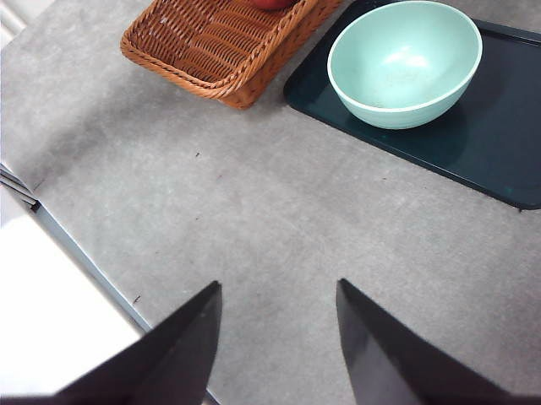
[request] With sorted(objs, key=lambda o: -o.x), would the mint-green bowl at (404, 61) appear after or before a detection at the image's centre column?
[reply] before
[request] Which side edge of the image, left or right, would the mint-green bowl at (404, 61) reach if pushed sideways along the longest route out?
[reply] left
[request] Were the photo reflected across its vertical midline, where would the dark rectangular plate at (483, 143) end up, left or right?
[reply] left
